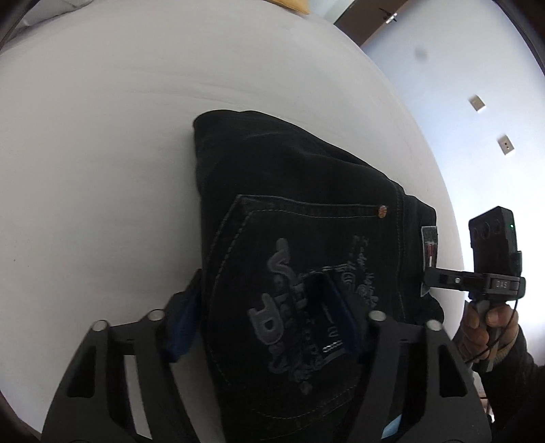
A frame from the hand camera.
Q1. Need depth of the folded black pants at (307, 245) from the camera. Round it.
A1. 4 inches

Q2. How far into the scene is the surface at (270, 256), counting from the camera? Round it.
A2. 4 inches

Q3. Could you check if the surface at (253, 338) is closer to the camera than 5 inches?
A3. Yep

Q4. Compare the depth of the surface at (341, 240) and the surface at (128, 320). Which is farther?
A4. The surface at (341, 240)

